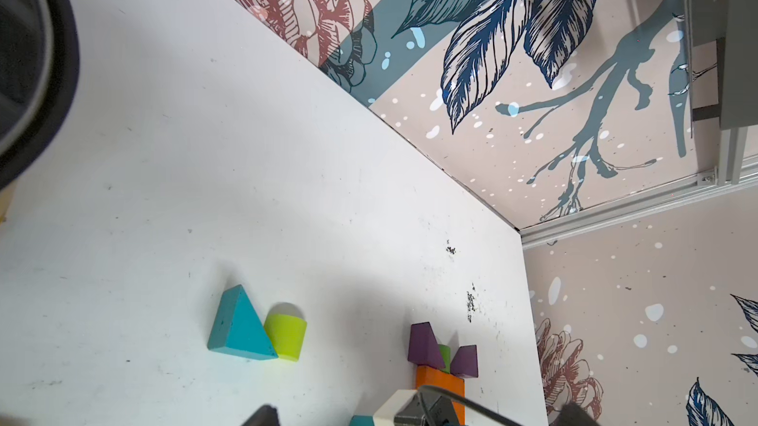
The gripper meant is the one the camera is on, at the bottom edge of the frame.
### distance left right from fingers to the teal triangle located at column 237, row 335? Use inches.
Left by 5 inches

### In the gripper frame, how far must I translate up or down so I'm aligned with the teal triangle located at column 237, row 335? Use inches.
Down by 3 inches

